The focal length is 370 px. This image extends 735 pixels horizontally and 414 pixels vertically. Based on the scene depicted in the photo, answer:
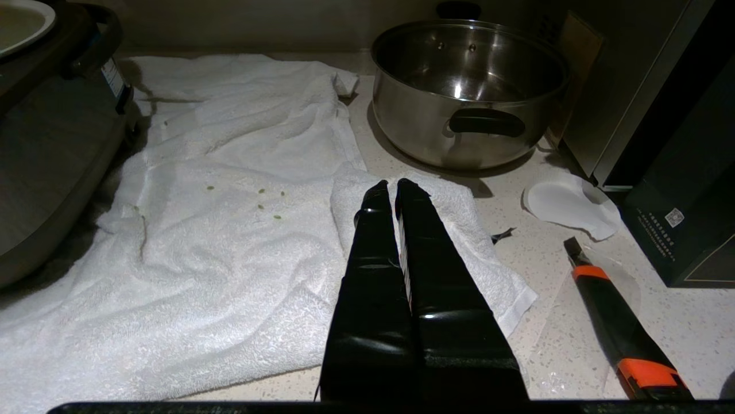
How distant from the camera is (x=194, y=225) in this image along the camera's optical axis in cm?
39.2

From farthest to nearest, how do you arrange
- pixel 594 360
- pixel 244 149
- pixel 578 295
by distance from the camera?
pixel 244 149 → pixel 578 295 → pixel 594 360

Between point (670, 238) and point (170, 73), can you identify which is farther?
point (170, 73)

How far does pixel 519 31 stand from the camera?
1.730ft

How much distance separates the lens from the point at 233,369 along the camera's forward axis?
288mm

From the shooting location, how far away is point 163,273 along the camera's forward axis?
349 millimetres

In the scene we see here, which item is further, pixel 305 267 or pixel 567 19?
pixel 567 19

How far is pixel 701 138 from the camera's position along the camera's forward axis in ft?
1.099

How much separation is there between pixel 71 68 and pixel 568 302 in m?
0.517

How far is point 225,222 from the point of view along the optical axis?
39.7 centimetres

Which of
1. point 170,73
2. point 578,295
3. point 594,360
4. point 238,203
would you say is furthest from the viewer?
point 170,73

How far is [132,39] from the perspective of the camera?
639mm

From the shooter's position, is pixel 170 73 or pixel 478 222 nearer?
pixel 478 222

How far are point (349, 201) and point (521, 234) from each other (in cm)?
19.0

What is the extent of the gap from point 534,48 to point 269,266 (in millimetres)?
455

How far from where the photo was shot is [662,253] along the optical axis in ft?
1.238

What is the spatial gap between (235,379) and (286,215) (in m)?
0.174

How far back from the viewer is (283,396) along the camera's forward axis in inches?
11.08

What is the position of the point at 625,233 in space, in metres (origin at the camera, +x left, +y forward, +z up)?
(-0.283, 0.411, -0.024)

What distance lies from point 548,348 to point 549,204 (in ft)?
0.594

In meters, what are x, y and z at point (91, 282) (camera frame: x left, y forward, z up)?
(0.254, 0.339, -0.063)

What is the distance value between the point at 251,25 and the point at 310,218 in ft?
1.362

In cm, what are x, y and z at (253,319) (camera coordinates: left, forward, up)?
(9.9, 31.8, -9.1)
